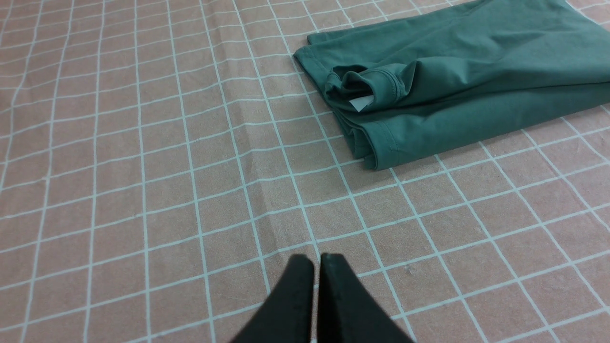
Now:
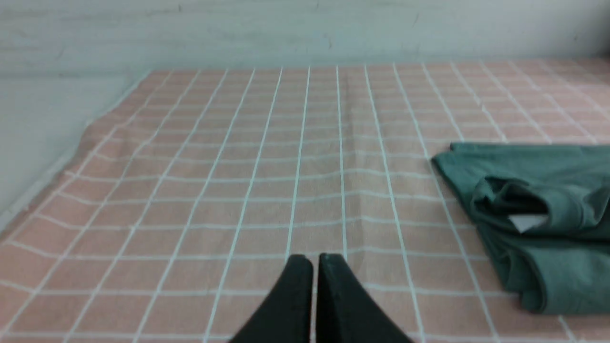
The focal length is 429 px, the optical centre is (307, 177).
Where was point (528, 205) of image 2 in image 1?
[363, 88]
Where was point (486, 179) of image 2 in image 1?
[334, 69]
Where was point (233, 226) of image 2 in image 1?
[137, 155]
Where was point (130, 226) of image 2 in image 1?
[44, 178]
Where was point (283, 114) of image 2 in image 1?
[149, 29]
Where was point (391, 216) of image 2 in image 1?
[268, 118]
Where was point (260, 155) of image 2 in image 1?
[139, 78]
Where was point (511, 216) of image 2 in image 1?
[351, 101]
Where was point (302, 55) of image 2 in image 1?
out of view
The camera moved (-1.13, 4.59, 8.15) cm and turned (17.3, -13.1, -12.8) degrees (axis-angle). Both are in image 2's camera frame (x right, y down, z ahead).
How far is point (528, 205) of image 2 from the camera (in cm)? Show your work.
In image 1: (363, 88)
Lens distortion: small
With the camera's turn undone = (363, 88) rotated by (-17.3, 13.1, 12.8) degrees = (471, 244)
Disparity in x = 471 - 528 = -57 px
Pixels from centre = 471 - 307 = 164 px
Depth = (focal length × move right - pixels from centre × move ahead) / disparity = (429 × (-1.13) - 164 × 8.15) / (-57) = (-484.77 - 1336.6) / (-57) = -1821.37 / (-57) = 32.0 cm
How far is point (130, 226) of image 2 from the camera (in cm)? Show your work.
In image 1: (44, 178)
Lens distortion: small
With the camera's turn undone = (44, 178) rotated by (-17.3, 13.1, 12.8) degrees = (151, 259)
Disparity in y = 259 - 226 = 33 px
Pixels from centre = 259 - 177 = 82 px
Depth = (focal length × move down - pixels from centre × move ahead) / disparity = (429 × 4.59 - 82 × 8.15) / 33 = (1969.11 - 668.3) / 33 = 1300.81 / 33 = 39.4 cm
